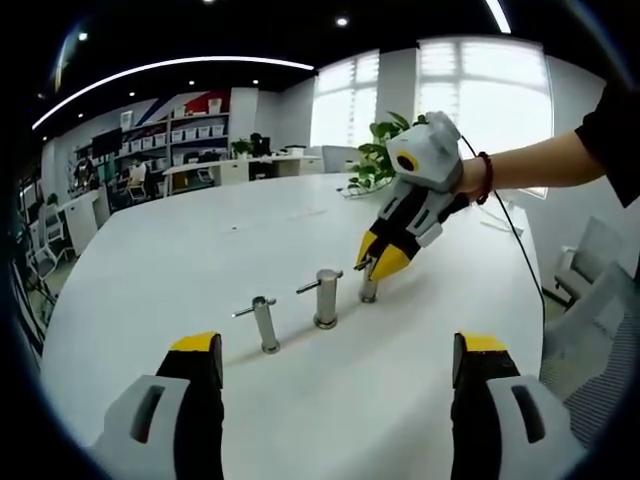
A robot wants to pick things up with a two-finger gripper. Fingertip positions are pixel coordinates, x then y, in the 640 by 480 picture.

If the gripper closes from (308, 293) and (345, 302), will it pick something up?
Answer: Yes

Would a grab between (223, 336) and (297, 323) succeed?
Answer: Yes

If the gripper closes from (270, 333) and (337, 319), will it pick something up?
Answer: No

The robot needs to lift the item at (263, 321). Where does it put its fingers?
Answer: [[226, 338], [290, 315]]

